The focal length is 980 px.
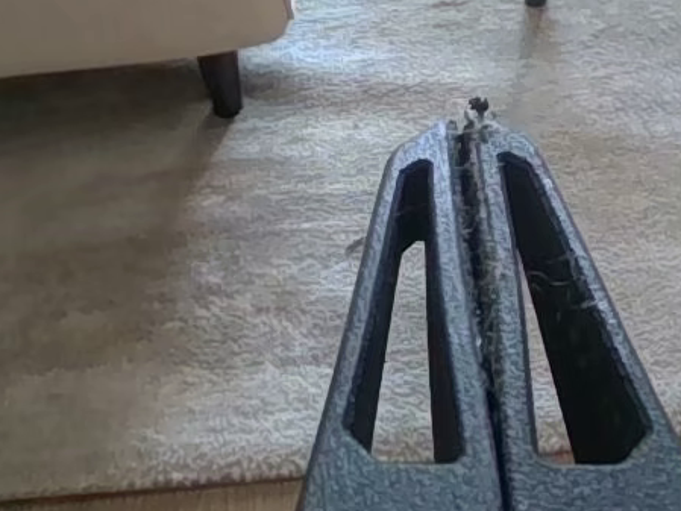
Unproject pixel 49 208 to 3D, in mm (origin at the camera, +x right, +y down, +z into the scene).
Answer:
(-312, -51, 1052)

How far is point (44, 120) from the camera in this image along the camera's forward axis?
1.139 metres

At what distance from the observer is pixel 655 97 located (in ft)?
3.440

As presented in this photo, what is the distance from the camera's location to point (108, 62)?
38.06 inches

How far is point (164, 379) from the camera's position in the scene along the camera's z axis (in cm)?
90.2

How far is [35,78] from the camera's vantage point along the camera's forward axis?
1.186 metres

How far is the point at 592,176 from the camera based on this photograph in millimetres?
988

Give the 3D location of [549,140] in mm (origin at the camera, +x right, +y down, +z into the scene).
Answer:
(218, -120, 1006)

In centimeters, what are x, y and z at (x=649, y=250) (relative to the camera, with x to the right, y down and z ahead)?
(29.6, -0.4, 92.3)

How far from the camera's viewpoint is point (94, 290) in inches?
38.46

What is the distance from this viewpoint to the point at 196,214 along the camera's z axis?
1021 mm

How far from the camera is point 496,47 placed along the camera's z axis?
112.9 centimetres
